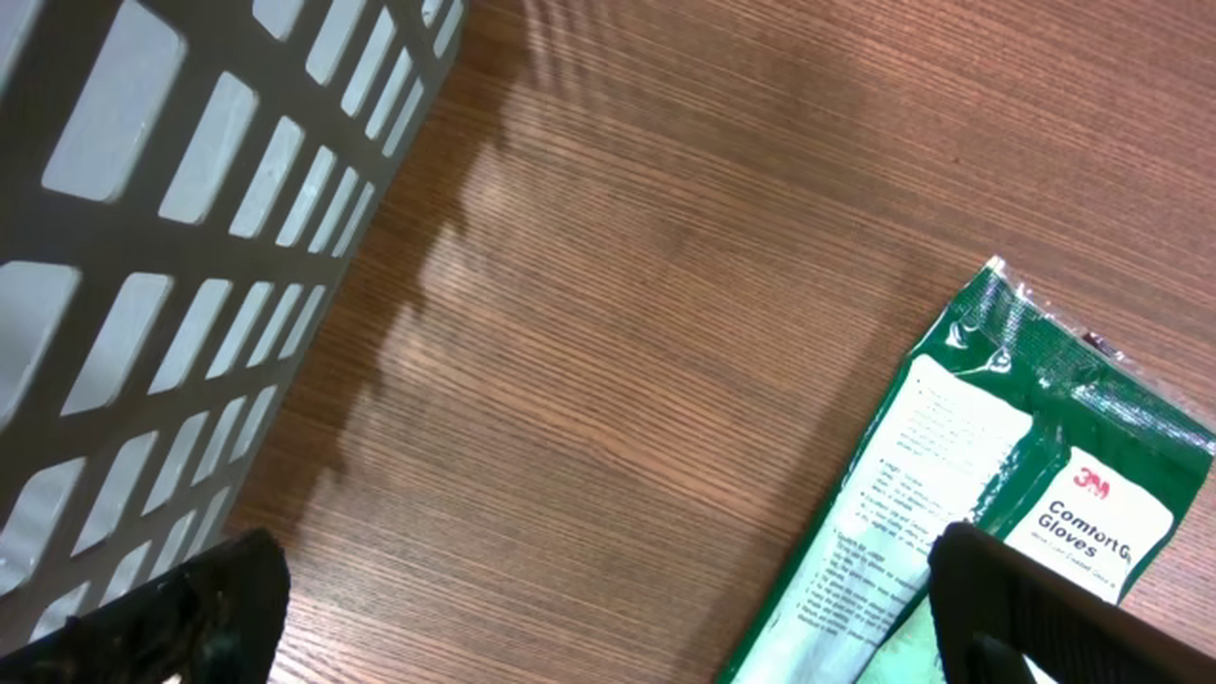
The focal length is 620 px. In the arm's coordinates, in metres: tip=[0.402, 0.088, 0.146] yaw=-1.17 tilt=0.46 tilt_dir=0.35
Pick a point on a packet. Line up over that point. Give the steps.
Packet: at (1028, 439)
Going straight down, the gripper lands at: (597, 428)
Offset right in the image ≈ 0.172 m
Offset up in the image ≈ -0.002 m
Image right, in the arm's axes = (cos(yaw), sin(yaw)) = (cos(-1.17), sin(-1.17)) = (0.390, -0.921)
Image up, in the arm's axes = (-sin(yaw), cos(yaw)) = (0.921, 0.390)
Move = offset right · image right + offset up · image up = 0.172 · (0.390, -0.921) + (-0.002) · (0.921, 0.390) = (0.065, -0.159) m
Goal = tip + move = (0.402, 0.088) + (0.065, -0.159) = (0.467, -0.071) m
Distance to move = √(0.065² + (-0.159)²) = 0.172 m
Lined up already (within 0.02 m)? 0.172 ≥ 0.02, so no
